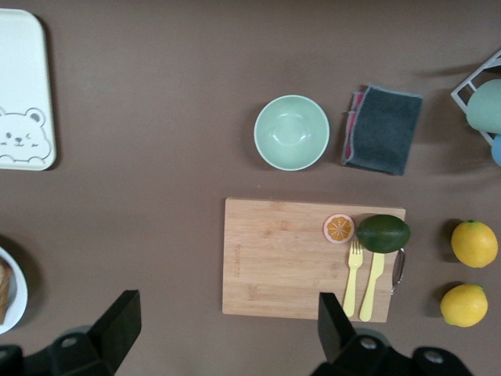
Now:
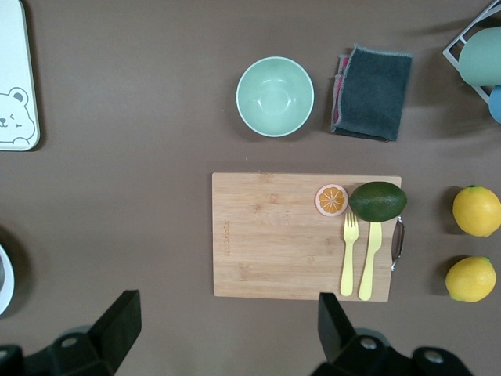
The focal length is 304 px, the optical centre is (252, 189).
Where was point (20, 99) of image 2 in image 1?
[37, 120]
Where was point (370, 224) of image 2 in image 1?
[374, 253]
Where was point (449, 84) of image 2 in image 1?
[455, 124]
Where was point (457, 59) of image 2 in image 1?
[465, 103]
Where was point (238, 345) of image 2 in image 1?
[243, 359]
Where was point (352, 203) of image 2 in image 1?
[359, 234]
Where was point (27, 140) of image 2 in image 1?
[43, 160]
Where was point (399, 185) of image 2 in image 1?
[403, 217]
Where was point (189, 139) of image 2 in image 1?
[204, 165]
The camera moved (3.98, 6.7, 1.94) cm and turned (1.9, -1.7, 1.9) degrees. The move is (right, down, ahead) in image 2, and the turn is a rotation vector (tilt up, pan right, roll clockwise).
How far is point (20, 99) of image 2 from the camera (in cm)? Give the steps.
Same point in image 1: (37, 120)
Lens distortion: small
Without the rotation = (37, 120) rotated by (-1.9, 1.7, -1.9) degrees = (50, 139)
Shift in y = 139 - 99 = 40 px
Pixels from centre = 139 - 189 = -50 px
Depth = (focal length * move down - pixels from centre * move ahead) / shift = (304 * 6.7 - (-50) * 1.94) / 40 = (2036.8 - (-97)) / 40 = 2133.8 / 40 = 53.3 cm
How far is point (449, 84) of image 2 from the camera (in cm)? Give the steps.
Same point in image 1: (455, 124)
Lens distortion: small
Without the rotation = (455, 124) rotated by (-1.9, 1.7, -1.9) degrees = (465, 126)
Shift in y = 126 - 84 = 42 px
Pixels from centre = 126 - 189 = -63 px
Depth = (focal length * move down - pixels from centre * move ahead) / shift = (304 * 6.7 - (-63) * 1.94) / 42 = (2036.8 - (-122.22)) / 42 = 2159.02 / 42 = 51.4 cm
